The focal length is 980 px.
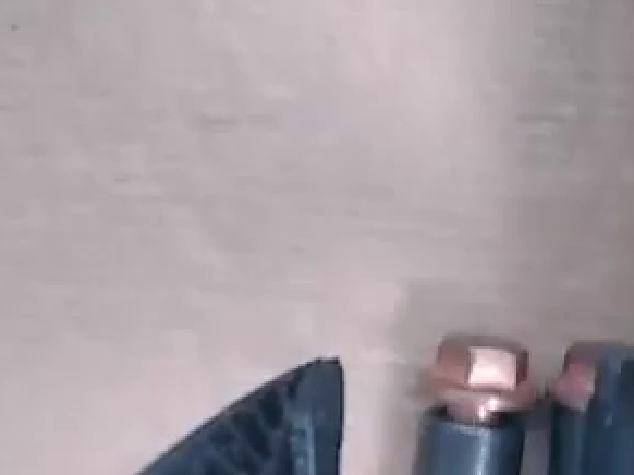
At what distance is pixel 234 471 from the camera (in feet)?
0.347

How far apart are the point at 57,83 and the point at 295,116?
1.82 inches

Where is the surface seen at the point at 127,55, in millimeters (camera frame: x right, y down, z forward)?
(-35, -34, 193)

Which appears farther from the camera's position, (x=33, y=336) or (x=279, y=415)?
(x=33, y=336)

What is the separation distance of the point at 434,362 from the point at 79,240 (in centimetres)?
7.1

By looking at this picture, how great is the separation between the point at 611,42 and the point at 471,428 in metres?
0.072

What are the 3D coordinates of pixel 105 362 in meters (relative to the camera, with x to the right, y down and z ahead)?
(-0.038, 0.023, 0.192)

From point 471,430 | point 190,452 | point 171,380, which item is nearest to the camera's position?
point 190,452

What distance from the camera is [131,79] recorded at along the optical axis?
193 millimetres

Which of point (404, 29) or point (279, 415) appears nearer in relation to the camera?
point (279, 415)

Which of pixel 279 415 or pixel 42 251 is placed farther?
pixel 42 251

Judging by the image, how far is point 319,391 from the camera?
4.67 inches

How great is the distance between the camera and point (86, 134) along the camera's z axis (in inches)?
7.66

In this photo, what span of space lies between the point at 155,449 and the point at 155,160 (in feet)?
0.175

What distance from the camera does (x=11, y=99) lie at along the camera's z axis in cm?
19.9

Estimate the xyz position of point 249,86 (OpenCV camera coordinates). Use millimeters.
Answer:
(-12, -28, 187)

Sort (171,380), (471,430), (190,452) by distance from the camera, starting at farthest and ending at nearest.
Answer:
(171,380) → (471,430) → (190,452)

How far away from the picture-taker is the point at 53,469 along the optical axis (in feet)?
0.639

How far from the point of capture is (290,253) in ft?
0.603

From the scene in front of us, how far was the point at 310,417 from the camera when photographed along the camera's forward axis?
114 millimetres

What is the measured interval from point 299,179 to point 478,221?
0.034 meters

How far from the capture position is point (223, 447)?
11.0 centimetres

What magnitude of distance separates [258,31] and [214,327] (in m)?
0.055
